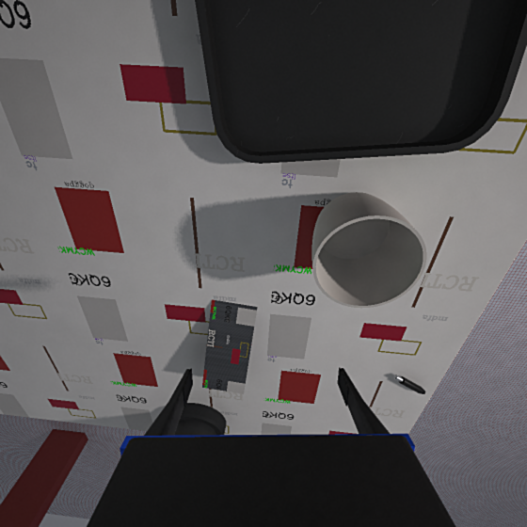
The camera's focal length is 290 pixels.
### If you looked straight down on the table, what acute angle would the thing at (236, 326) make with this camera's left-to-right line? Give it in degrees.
83

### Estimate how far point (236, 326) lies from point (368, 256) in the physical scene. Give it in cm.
16.0

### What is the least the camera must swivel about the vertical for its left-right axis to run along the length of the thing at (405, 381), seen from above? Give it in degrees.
32

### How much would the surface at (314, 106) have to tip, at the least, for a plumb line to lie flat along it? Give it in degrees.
90

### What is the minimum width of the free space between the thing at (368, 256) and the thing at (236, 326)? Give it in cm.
9.8

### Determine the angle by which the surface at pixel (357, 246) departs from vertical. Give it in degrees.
90

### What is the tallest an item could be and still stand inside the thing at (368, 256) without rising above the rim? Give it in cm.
6.0

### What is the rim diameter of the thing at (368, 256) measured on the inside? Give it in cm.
7.2

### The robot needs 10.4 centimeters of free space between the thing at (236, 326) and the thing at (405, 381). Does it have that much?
yes

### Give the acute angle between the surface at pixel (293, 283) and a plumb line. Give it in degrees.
90

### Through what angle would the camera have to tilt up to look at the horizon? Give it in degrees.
57

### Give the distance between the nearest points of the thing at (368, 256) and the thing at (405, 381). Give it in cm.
17.5

